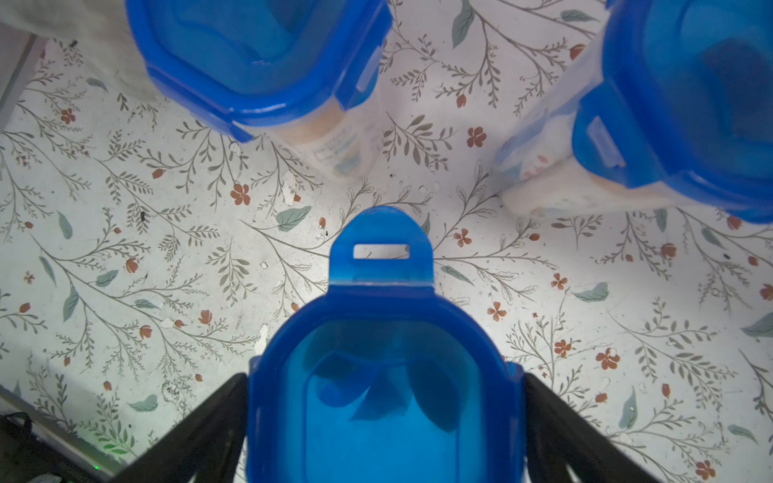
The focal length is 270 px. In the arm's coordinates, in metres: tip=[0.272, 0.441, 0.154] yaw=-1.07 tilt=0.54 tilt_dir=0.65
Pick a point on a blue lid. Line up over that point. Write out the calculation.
Blue lid: at (683, 99)
Where the gripper would land: (385, 390)
Gap right in the image ≈ 0.089 m
Gap up in the image ≈ 0.087 m
Image right, in the arm's axes = (cos(yaw), sin(yaw)) = (cos(-1.07), sin(-1.07)) = (0.480, -0.877)
Image up, in the arm's axes = (-sin(yaw), cos(yaw)) = (0.877, 0.480)
Move = gap right * image right + gap up * image up = 0.089 * (0.480, -0.877) + 0.087 * (0.877, 0.480) = (0.119, -0.036) m
Goal = tip + move = (0.272, 0.441) + (0.119, -0.036) = (0.391, 0.405) m
Length of the move = sqrt(0.119^2 + (-0.036)^2) = 0.124 m
Lined up already (within 0.02 m)? 0.124 >= 0.02, so no
